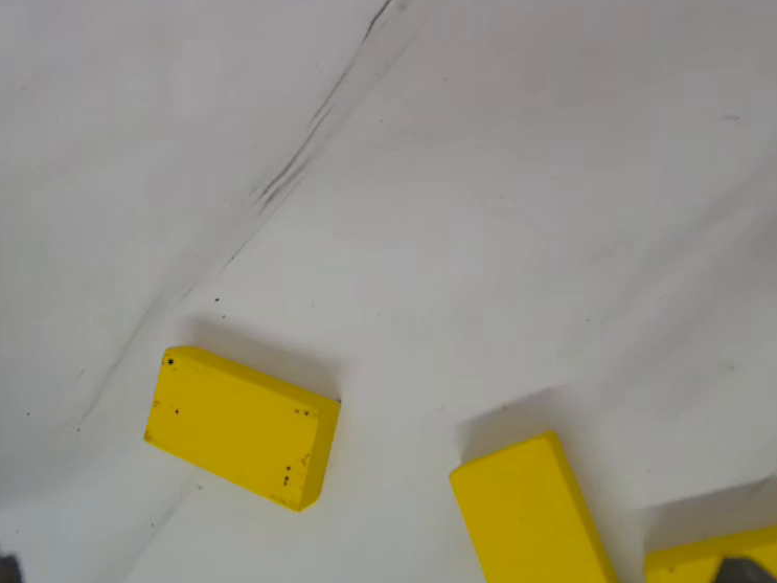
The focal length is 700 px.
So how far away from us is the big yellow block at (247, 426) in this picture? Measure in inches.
8.7 in
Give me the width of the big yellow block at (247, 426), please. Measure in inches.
1.3 in
